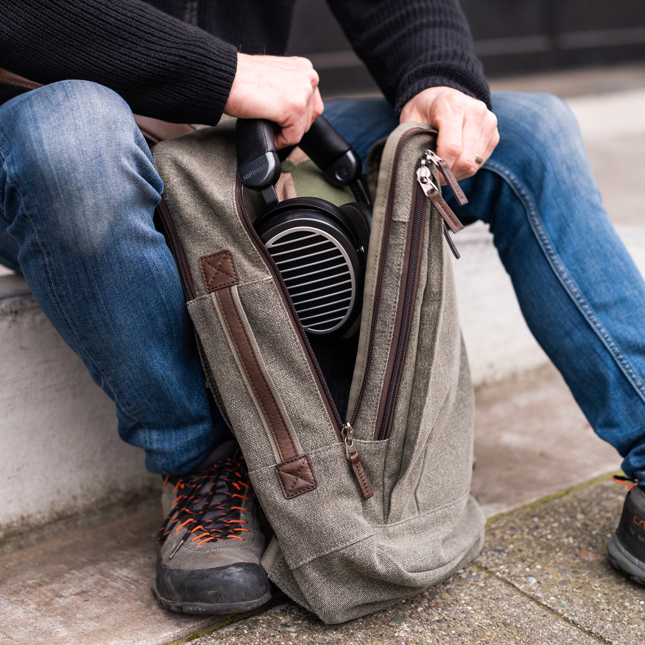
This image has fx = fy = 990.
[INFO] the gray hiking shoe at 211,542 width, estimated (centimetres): 9.2
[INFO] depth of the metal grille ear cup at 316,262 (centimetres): 84.9
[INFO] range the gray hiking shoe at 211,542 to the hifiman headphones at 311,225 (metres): 0.290
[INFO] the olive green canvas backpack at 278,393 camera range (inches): 32.9
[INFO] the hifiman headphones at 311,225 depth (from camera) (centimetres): 83.9
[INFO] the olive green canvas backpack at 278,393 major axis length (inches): 16.9
